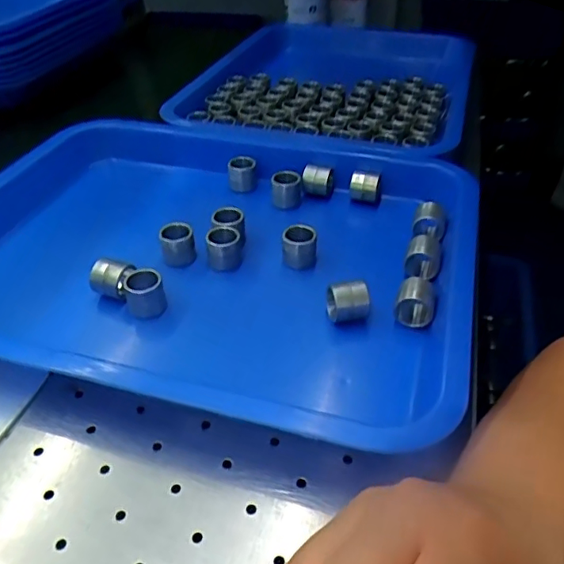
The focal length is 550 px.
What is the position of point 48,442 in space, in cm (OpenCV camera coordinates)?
(-12.6, 8.7, 29.6)

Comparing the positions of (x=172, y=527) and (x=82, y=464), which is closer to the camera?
(x=172, y=527)

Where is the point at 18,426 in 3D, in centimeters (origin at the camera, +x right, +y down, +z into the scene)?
(-14.6, 8.0, 30.4)

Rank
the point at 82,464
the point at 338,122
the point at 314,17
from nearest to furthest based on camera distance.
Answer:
the point at 82,464, the point at 338,122, the point at 314,17

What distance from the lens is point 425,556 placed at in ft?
0.519

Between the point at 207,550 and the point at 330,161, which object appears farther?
the point at 330,161

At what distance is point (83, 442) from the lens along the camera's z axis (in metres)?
0.295

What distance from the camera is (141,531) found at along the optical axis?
10.17 inches

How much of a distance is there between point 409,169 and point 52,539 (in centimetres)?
37.9

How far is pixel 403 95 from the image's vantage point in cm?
61.7

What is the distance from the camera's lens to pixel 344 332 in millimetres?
358

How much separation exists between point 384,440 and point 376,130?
0.374 metres

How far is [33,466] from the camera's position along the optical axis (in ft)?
0.937

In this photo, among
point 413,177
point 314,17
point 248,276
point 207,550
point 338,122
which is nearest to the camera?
point 207,550

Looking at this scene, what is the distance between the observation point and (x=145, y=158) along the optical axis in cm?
53.4

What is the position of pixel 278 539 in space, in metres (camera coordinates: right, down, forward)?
(-0.002, 0.119, 0.253)

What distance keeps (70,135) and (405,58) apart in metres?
0.457

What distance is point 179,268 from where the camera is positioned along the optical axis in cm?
40.2

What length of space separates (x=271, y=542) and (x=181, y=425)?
0.083 metres

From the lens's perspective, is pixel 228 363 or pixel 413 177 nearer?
pixel 228 363

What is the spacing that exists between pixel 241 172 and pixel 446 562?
391 millimetres

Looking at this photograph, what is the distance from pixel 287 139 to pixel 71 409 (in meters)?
0.308

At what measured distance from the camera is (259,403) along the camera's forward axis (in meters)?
0.272
